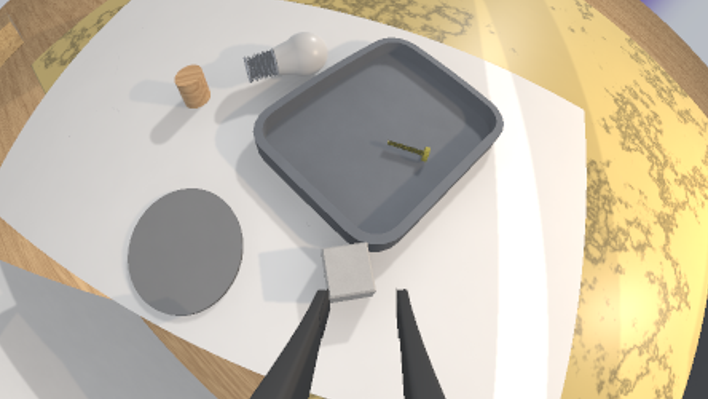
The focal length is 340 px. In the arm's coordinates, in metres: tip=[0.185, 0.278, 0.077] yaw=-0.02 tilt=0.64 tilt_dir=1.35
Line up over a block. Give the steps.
Block: at (348, 272)
Where the gripper would land, going straight down: (353, 312)
Offset right in the picture ~ -0.005 m
Offset up in the picture ~ 0.022 m
Picture right, in the arm's axes = (cos(yaw), sin(yaw)) = (cos(-0.02), sin(-0.02)) = (1.000, -0.020)
Picture up, in the arm's axes = (-sin(yaw), cos(yaw)) = (0.020, 1.000)
Move = offset right * picture right + offset up * picture up = -0.005 * (1.000, -0.020) + 0.022 * (0.020, 1.000) = (-0.005, 0.022) m
Target = tip + move = (0.185, 0.278) + (-0.005, 0.022) = (0.180, 0.300) m
Length of the move = sqrt((-0.005)**2 + 0.022**2) = 0.023 m
Already lined up (within 0.02 m)? 0.023 >= 0.02, so no
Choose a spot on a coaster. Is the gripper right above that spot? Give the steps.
Coaster: at (185, 252)
Where the gripper would land, going straight down: (353, 312)
Offset right in the picture ~ -0.124 m
Offset up in the picture ~ 0.035 m
Picture right, in the arm's axes = (cos(yaw), sin(yaw)) = (cos(-0.02), sin(-0.02)) = (1.000, -0.020)
Picture up, in the arm's axes = (-sin(yaw), cos(yaw)) = (0.020, 1.000)
Move = offset right * picture right + offset up * picture up = -0.124 * (1.000, -0.020) + 0.035 * (0.020, 1.000) = (-0.123, 0.037) m
Target = tip + move = (0.185, 0.278) + (-0.123, 0.037) = (0.062, 0.315) m
Length of the move = sqrt((-0.123)**2 + 0.037**2) = 0.128 m
Lined up (within 0.02 m)? 0.128 >= 0.02, so no
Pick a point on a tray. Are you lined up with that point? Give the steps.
Tray: at (357, 131)
Where the gripper would land, going straight down: (353, 312)
Offset right in the picture ~ 0.000 m
Offset up in the picture ~ 0.144 m
Picture right, in the arm's axes = (cos(yaw), sin(yaw)) = (cos(-0.02), sin(-0.02)) = (1.000, -0.020)
Picture up, in the arm's axes = (-sin(yaw), cos(yaw)) = (0.020, 1.000)
Move = offset right * picture right + offset up * picture up = 0.000 * (1.000, -0.020) + 0.144 * (0.020, 1.000) = (0.003, 0.144) m
Target = tip + move = (0.185, 0.278) + (0.003, 0.144) = (0.188, 0.422) m
Length of the move = sqrt(0.003**2 + 0.144**2) = 0.144 m
Lined up (within 0.02 m)? 0.144 >= 0.02, so no
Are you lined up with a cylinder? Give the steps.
Cylinder: at (192, 86)
Where the gripper would land, going straight down: (353, 312)
Offset right in the picture ~ -0.144 m
Offset up in the picture ~ 0.170 m
Picture right, in the arm's axes = (cos(yaw), sin(yaw)) = (cos(-0.02), sin(-0.02)) = (1.000, -0.020)
Picture up, in the arm's axes = (-sin(yaw), cos(yaw)) = (0.020, 1.000)
Move = offset right * picture right + offset up * picture up = -0.144 * (1.000, -0.020) + 0.170 * (0.020, 1.000) = (-0.141, 0.173) m
Target = tip + move = (0.185, 0.278) + (-0.141, 0.173) = (0.044, 0.451) m
Length of the move = sqrt((-0.141)**2 + 0.173**2) = 0.223 m
Lined up (within 0.02 m)? 0.223 >= 0.02, so no
